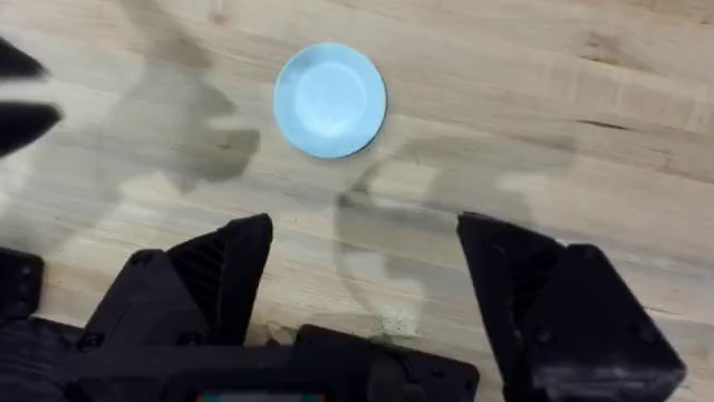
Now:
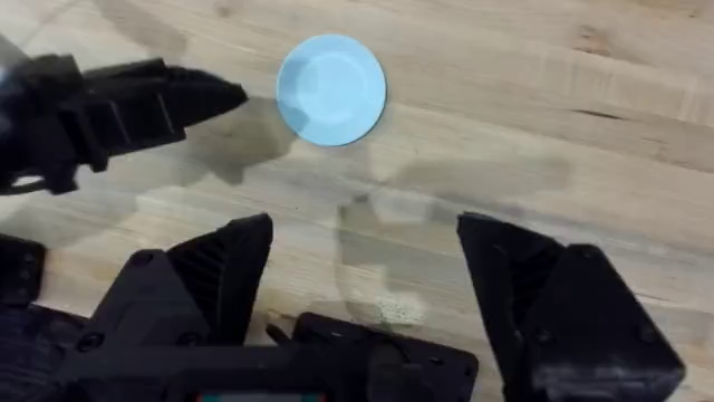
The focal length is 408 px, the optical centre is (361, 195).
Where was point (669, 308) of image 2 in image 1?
[673, 321]
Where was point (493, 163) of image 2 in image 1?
[496, 175]
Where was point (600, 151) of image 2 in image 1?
[606, 162]
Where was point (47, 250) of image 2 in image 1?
[45, 264]
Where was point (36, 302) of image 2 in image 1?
[35, 314]
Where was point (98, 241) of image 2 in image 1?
[96, 254]
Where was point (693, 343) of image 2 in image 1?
[696, 354]
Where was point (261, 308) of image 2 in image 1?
[261, 321]
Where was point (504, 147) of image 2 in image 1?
[507, 159]
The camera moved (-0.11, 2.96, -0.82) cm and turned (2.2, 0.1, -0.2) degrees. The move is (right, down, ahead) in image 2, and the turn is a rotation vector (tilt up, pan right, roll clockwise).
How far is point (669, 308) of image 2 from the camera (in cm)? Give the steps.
In image 1: (673, 321)
Lens distortion: small
Without the rotation = (673, 321) rotated by (-2.2, -0.1, 0.2) degrees = (675, 339)
Parallax in y = 339 - 308 = 31 px
Pixels from centre = 339 - 195 = 144 px
Depth = (focal length * move down - pixels from centre * move ahead) / parallax = (408 * 2.96 - 144 * (-0.82)) / 31 = (1207.68 - (-118.08)) / 31 = 1325.76 / 31 = 42.8 cm
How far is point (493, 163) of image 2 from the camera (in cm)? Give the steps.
In image 1: (496, 175)
Lens distortion: small
Without the rotation = (496, 175) rotated by (-2.2, -0.1, 0.2) degrees = (495, 191)
Parallax in y = 191 - 163 = 28 px
Pixels from centre = 191 - 195 = -4 px
Depth = (focal length * move down - pixels from centre * move ahead) / parallax = (408 * 2.96 - (-4) * (-0.82)) / 28 = (1207.68 - 3.28) / 28 = 1204.4 / 28 = 43.0 cm
